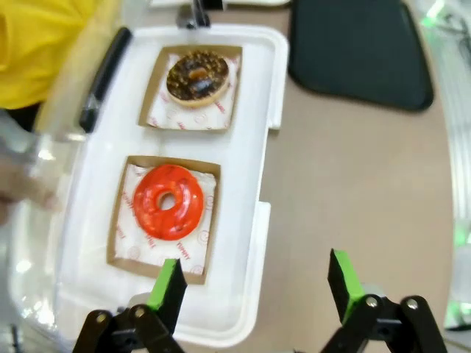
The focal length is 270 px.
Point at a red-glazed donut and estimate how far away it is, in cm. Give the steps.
Position in the image: (165, 224)
Endpoints: (168, 165), (168, 240)
Size in pixels = 240 - 165 = 75 px
Real size ≈ 9.1 cm
Distance = focal length * real size / size in pixels = 270 * 9.1 / 75 = 32.8 cm
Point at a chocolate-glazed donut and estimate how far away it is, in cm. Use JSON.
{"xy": [199, 77], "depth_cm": 35.9}
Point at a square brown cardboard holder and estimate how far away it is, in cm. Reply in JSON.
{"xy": [141, 268], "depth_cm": 30.7}
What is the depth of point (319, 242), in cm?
32.2
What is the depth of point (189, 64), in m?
0.36
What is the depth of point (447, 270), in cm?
29.2
